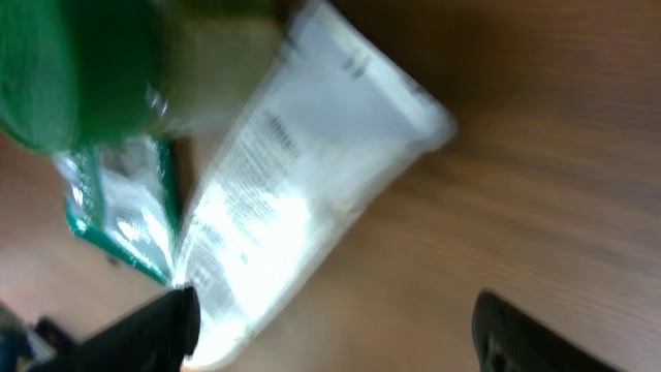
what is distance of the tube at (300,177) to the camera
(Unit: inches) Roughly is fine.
I'd estimate 5 in.
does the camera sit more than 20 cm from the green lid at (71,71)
No.
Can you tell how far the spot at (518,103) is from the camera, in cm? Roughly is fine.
It's about 11 cm away.
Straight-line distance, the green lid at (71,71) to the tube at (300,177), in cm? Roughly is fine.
My estimate is 7 cm.
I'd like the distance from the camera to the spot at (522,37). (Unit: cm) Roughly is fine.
10 cm, roughly.
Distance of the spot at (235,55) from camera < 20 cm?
Yes.
